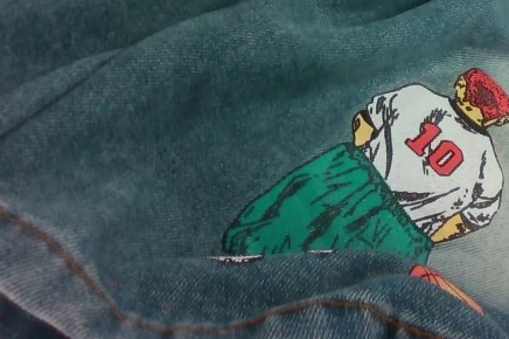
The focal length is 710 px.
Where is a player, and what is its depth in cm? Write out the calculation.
Pixel: (415, 173)
Edges: (342, 145), (430, 247)
Span in the image = sqrt((430 - 342)**2 + (247 - 145)**2) = 135 px
Actual span ~ 4.5 cm
Distance = focal length * actual span / span in the image = 710 * 4.5 / 135 = 23.7 cm
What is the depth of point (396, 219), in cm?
23.6
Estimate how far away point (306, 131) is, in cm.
23.5
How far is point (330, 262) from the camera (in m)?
0.19
